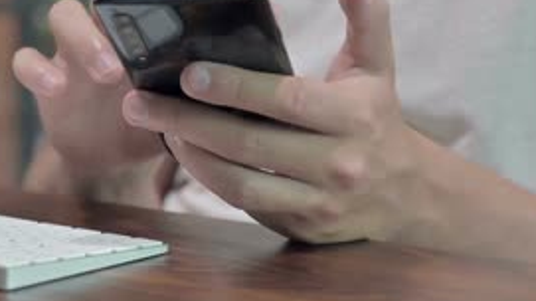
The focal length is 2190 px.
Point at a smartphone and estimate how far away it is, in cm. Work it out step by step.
Position in the image: (190, 30)
Endpoints: (101, 28), (281, 34)
Apparent size = sqrt((281 - 101)**2 + (34 - 28)**2) = 180 px
Physical size ~ 8.3 cm
Distance = focal length * physical size / apparent size = 2190 * 8.3 / 180 = 101.0 cm
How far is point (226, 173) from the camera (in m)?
1.092
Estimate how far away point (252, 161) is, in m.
1.078
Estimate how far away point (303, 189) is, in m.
1.090
